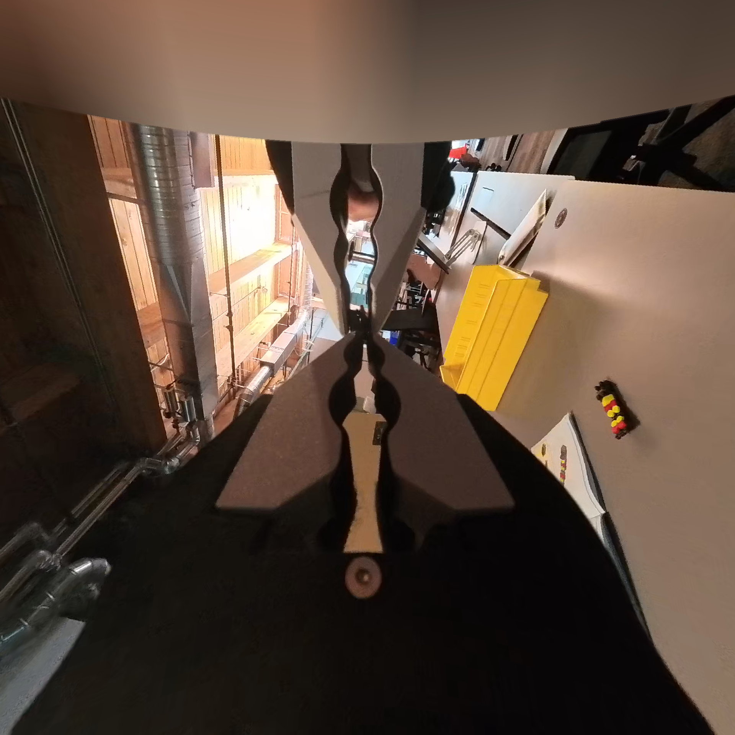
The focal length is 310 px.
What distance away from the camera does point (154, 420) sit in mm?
2927

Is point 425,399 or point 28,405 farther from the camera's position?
point 28,405

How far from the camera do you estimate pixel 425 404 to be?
92mm

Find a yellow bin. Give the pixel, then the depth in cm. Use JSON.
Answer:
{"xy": [497, 330], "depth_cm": 60.2}

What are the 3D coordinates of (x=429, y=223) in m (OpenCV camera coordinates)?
(0.550, -1.281, 2.741)

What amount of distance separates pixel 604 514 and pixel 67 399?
11.873 feet

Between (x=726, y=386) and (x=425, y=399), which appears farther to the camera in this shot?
(x=726, y=386)

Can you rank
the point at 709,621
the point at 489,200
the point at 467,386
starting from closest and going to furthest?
1. the point at 709,621
2. the point at 467,386
3. the point at 489,200

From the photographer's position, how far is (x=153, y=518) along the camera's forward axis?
0.202 feet

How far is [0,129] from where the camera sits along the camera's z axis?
164.4 centimetres

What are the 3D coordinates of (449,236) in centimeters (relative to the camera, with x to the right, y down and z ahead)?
(53.4, -85.9, 201.5)

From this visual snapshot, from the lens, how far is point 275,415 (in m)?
0.09

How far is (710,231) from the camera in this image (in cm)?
29.4

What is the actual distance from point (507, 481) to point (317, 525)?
0.04m

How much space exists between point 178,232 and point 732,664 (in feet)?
9.59

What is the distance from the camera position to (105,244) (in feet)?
6.74

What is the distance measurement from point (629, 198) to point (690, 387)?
286 millimetres

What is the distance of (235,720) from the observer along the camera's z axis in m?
0.04

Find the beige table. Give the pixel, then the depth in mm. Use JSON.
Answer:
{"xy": [656, 278], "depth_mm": 343}
